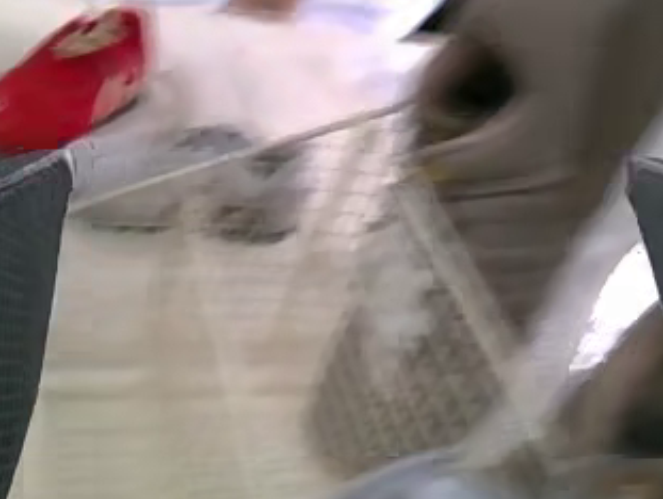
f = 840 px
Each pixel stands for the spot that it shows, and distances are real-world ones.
Query: Based on this photo, what's the distance between point (502, 60) and point (551, 35)?
Result: 1.9 centimeters
Query: In terms of depth, which comes first from the camera: point (350, 440) or point (551, 35)?
Result: point (551, 35)
Query: Range to point (478, 24)?
Result: 26.6 centimeters
Query: Quick one: depth of point (167, 114)?
Result: 61.6 centimeters
Query: For this image, determine the depth of point (653, 180).
Result: 10.2 centimeters
Query: closest to cam between point (502, 60) and point (13, 335)?
Result: point (13, 335)
Query: Length of the straight line joining point (350, 440) and point (13, 335)?
Result: 31.3 centimeters
